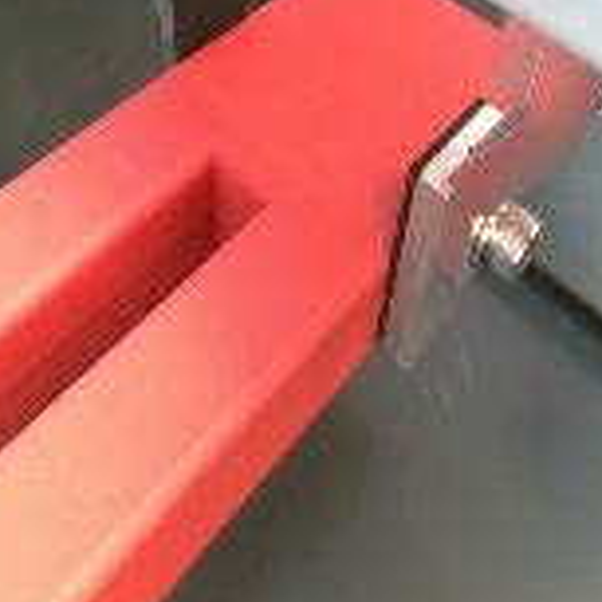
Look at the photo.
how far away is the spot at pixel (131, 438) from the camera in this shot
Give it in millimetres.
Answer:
106 mm
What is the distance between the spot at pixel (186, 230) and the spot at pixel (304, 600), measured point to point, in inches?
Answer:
3.7 in
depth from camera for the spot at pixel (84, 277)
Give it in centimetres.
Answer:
12.8 cm
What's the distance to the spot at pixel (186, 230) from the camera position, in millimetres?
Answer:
149 mm
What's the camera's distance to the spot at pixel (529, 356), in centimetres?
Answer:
23.4 cm
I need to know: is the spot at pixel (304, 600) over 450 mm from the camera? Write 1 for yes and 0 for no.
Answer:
0
